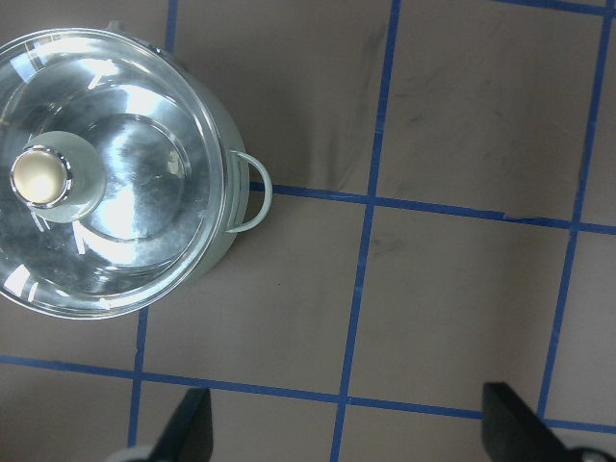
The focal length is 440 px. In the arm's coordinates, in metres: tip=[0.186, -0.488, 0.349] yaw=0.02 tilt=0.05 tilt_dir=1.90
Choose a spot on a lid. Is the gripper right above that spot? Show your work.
Lid: pixel (144, 231)
Spot straight below the gripper: (326, 268)
Error right in the picture: about -0.178 m
Error up in the picture: about 0.049 m
Picture right, in the arm's axes = (cos(yaw), sin(yaw)) = (cos(0.02), sin(0.02)) = (1.000, 0.020)
Picture up, in the arm's axes = (-sin(yaw), cos(yaw)) = (-0.020, 1.000)
Move = error right * picture right + error up * picture up = -0.178 * (1.000, 0.020) + 0.049 * (-0.020, 1.000) = (-0.179, 0.045) m
Target = tip + move = (0.186, -0.488) + (-0.179, 0.045) = (0.007, -0.443) m
Length of the move = sqrt((-0.179)^2 + 0.045^2) = 0.185 m
Lined up (within 0.02 m)? 0.185 >= 0.02, so no
